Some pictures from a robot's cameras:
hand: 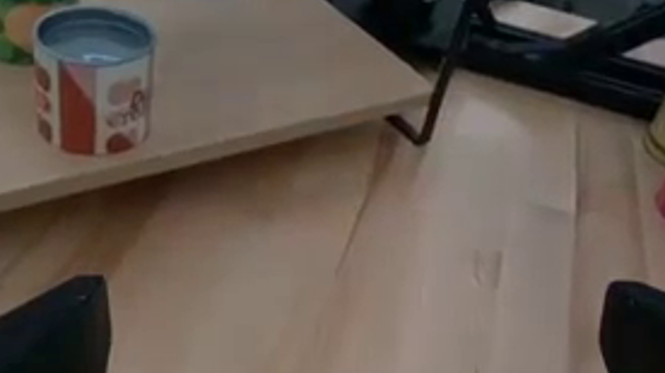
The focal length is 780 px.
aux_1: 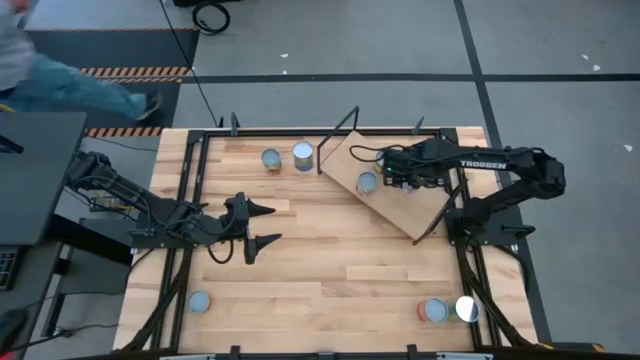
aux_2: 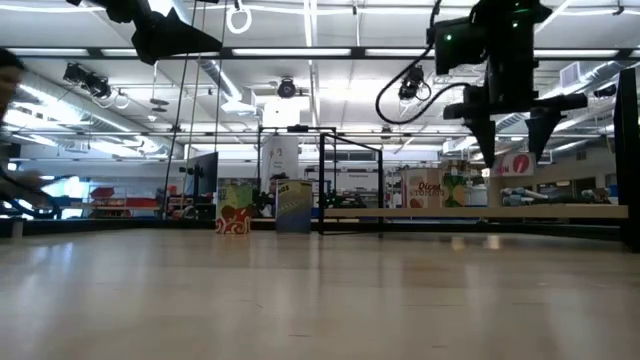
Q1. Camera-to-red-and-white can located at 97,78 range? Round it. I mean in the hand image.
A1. The distance from the camera to the red-and-white can located at 97,78 is 39 centimetres.

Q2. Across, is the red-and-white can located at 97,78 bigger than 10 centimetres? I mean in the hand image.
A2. No

